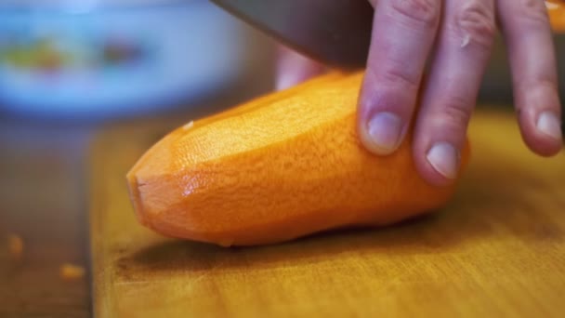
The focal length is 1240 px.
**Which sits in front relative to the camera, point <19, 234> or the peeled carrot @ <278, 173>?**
The peeled carrot @ <278, 173> is closer to the camera.

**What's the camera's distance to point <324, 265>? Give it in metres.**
I'd say 0.366 m.

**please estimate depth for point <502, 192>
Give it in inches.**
About 17.4 in.

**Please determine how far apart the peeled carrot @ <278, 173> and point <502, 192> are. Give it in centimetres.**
It comes to 10.7 cm.

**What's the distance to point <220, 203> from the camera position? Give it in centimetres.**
I'd say 36.7 cm.

